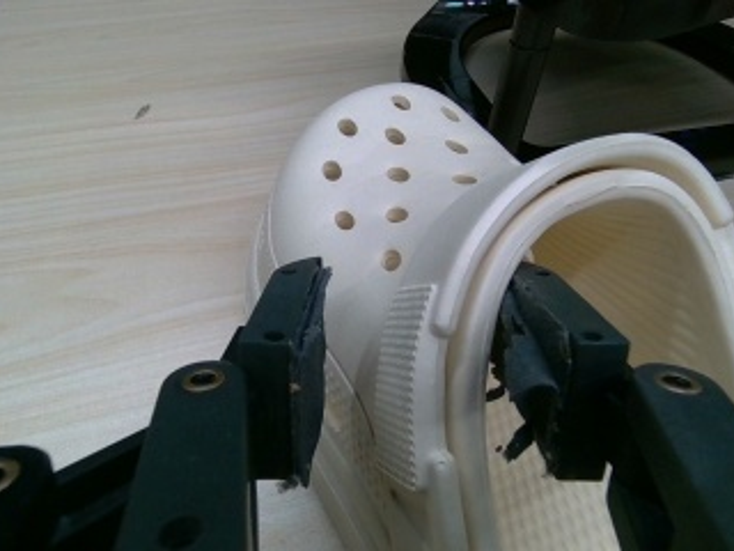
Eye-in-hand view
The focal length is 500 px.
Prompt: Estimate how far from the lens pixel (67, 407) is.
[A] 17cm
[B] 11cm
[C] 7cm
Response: A

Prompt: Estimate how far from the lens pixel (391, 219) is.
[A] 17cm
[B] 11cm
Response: A

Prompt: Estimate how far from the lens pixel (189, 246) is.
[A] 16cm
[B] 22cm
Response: B

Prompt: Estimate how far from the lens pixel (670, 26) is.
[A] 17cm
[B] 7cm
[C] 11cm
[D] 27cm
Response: A

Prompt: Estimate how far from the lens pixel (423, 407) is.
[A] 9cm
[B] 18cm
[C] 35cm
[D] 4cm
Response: A

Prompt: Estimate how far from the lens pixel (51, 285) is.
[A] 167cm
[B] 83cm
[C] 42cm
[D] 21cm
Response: D

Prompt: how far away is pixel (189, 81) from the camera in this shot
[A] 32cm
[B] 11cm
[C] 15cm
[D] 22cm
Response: A

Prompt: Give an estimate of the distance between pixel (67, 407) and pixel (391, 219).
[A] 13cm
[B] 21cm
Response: A

